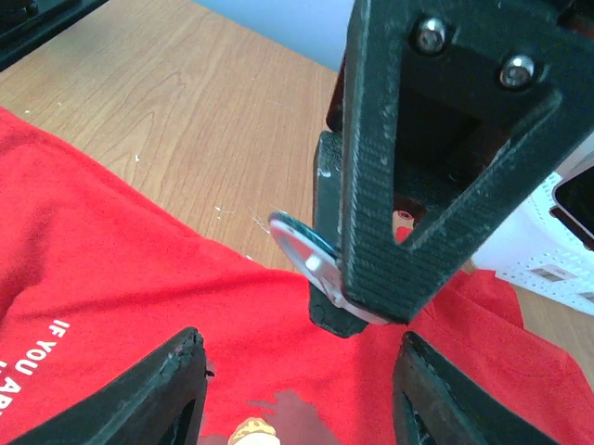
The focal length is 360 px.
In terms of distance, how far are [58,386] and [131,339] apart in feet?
0.139

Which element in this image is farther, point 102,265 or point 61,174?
point 61,174

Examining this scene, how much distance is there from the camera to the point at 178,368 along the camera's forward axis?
0.252ft

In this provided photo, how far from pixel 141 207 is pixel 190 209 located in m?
0.043

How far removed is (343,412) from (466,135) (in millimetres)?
208

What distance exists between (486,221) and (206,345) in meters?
0.202

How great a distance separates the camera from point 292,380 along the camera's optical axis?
9.77 inches

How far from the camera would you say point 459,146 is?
0.125m

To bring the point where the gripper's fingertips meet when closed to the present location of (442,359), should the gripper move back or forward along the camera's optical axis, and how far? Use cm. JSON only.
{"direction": "back", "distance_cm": 2.1}

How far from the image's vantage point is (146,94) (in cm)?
37.2

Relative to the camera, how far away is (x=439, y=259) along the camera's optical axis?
0.077m

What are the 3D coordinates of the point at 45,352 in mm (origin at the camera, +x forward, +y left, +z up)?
(203, 141, -75)

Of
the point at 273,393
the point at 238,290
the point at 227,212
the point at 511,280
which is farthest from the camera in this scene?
the point at 511,280

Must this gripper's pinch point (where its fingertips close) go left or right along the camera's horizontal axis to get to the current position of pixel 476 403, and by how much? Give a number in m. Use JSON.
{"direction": "right", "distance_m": 0.028}

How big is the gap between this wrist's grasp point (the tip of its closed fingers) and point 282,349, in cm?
17.1

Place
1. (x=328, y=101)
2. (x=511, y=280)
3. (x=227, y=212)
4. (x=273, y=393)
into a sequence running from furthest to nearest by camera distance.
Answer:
(x=328, y=101) > (x=511, y=280) > (x=227, y=212) > (x=273, y=393)

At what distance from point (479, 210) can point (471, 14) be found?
45 millimetres

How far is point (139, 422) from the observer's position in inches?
2.39

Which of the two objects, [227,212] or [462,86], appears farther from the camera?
[227,212]

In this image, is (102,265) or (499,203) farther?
(102,265)

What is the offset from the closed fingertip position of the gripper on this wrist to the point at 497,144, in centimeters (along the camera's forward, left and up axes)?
(2.0, -6.3, 5.7)

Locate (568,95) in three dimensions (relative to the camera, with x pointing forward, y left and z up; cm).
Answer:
(8.0, -6.1, 2.8)

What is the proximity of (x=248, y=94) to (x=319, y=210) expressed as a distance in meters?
0.360

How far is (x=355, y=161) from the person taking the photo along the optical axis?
0.262 ft

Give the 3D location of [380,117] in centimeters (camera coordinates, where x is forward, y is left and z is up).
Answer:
(8.1, -1.9, 2.3)

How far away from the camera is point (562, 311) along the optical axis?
437mm

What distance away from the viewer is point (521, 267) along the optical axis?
379 millimetres
